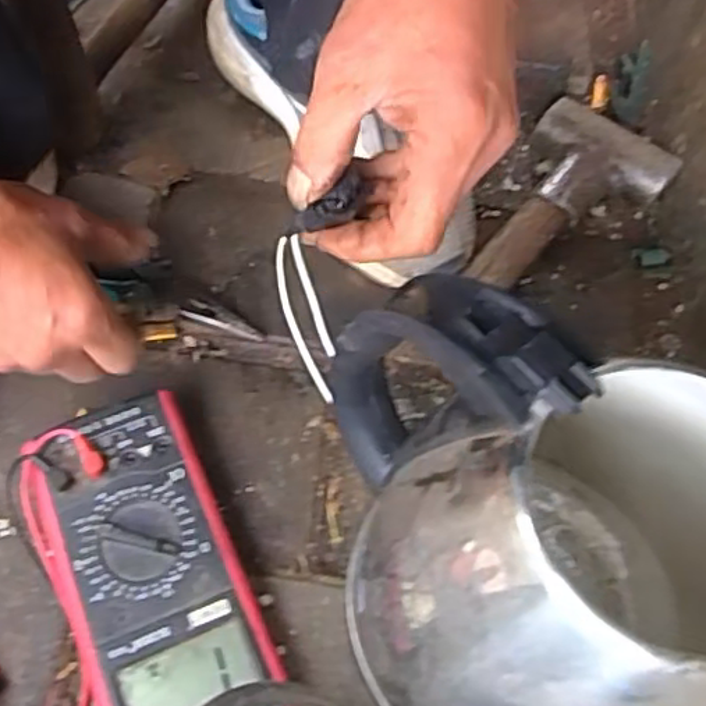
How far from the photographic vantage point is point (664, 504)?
15.67 inches

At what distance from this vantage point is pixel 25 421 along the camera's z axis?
450mm

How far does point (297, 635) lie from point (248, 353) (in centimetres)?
16.7

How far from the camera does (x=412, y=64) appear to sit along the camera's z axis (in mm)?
297

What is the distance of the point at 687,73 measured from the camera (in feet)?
1.887

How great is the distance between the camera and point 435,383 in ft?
1.647

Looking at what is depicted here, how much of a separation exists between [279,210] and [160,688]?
30.8 cm

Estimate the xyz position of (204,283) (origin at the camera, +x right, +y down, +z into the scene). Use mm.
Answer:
(-101, -46, 507)

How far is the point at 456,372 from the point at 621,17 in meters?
0.525

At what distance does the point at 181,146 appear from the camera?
559 mm

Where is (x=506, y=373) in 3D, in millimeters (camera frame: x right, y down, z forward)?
(47, 6, 271)

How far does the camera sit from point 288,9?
41.4 centimetres

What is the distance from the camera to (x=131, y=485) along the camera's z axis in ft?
1.356

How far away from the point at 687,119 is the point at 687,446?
0.307 metres

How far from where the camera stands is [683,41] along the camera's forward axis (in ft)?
1.912

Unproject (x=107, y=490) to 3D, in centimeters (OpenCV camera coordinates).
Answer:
(-13.3, 7.2, 40.9)

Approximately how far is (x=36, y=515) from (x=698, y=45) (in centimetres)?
51.4

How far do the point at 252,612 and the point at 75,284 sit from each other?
0.182 metres
